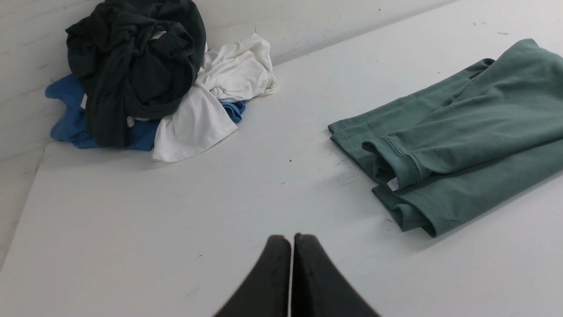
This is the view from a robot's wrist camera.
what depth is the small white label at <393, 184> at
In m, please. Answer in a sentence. The range from the camera to the small white label at <393, 184> is 0.46 m.
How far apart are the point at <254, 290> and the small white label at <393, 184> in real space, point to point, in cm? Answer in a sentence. Measured in 3D, the distance from the point at <254, 290> to the small white label at <393, 184> is 40 cm.
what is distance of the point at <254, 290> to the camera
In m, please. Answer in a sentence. The point at <254, 290> appears at a camera distance of 0.08 m.
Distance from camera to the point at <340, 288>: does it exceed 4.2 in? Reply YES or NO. NO.
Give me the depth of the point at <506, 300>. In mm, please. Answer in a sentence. The camera sees the point at <506, 300> at a depth of 351 mm.
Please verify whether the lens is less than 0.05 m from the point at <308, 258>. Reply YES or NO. NO.
